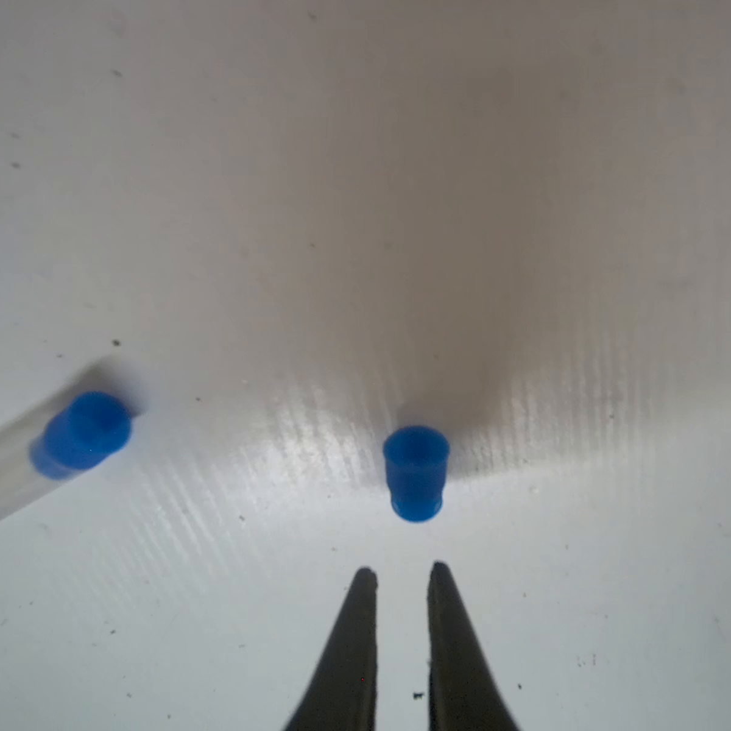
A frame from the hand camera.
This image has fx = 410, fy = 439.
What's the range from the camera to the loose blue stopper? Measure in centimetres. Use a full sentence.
The distance from the camera to the loose blue stopper comes out to 10.8 cm.

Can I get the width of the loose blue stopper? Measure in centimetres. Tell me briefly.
Measured across, the loose blue stopper comes to 1.7 cm.

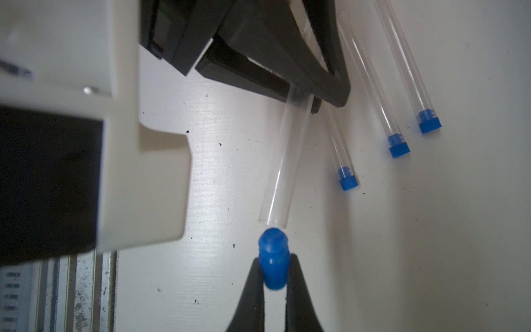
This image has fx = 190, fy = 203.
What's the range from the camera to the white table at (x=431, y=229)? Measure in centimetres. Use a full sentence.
The distance from the camera to the white table comes out to 18.9 cm.

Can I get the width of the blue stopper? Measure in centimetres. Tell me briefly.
Measured across, the blue stopper comes to 1.4 cm.

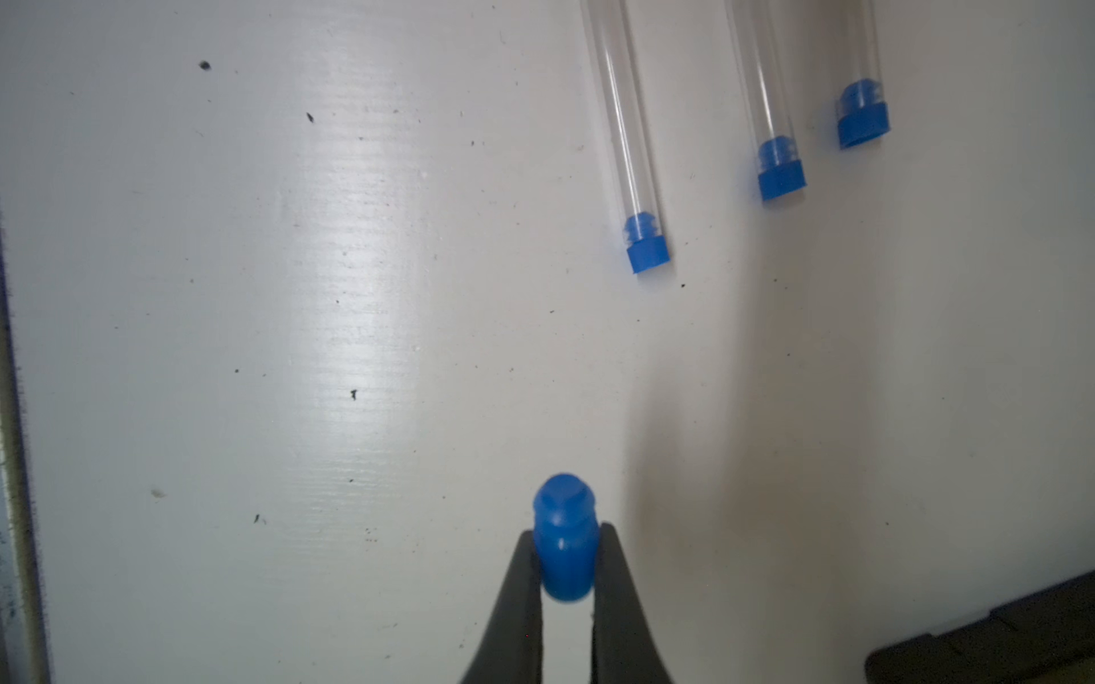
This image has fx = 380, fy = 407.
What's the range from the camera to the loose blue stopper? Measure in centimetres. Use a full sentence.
The distance from the camera to the loose blue stopper comes out to 8.1 cm.

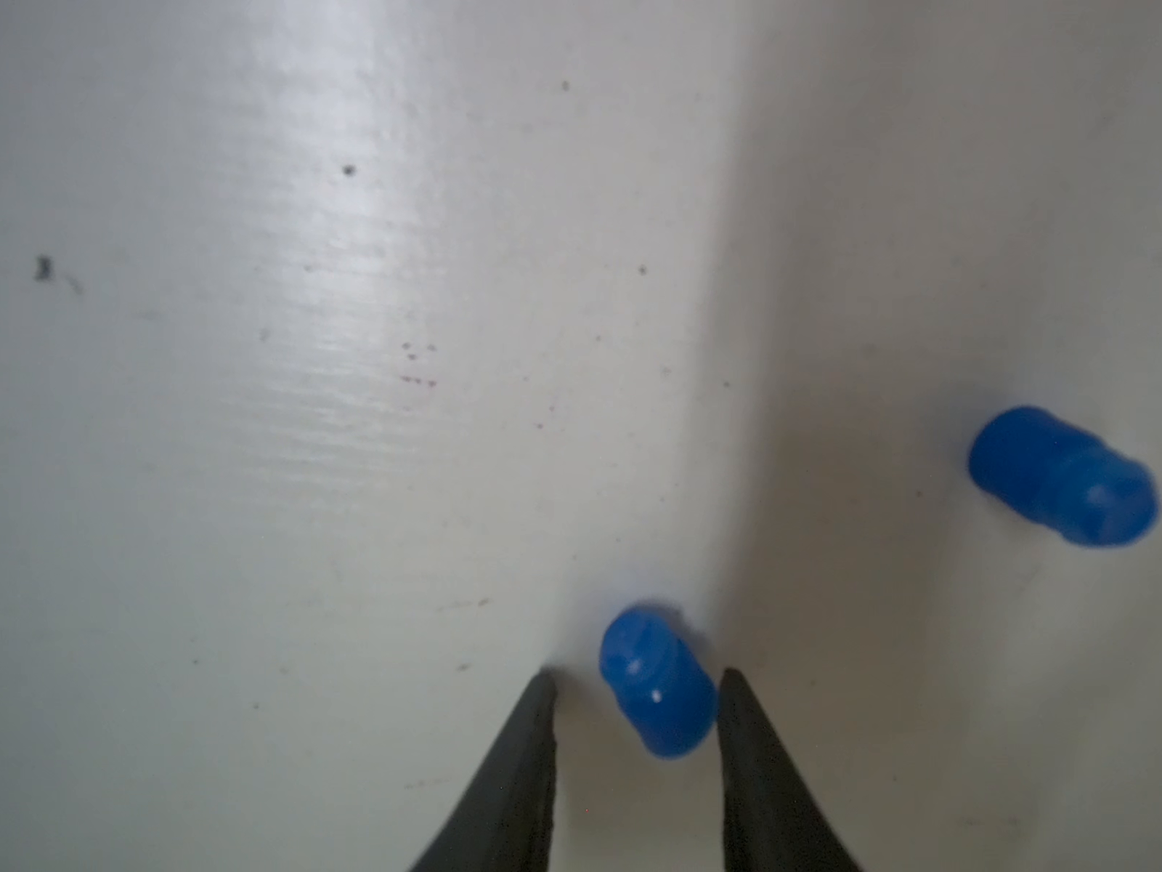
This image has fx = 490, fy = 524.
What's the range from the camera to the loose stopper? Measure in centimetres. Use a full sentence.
The distance from the camera to the loose stopper comes out to 7.6 cm.

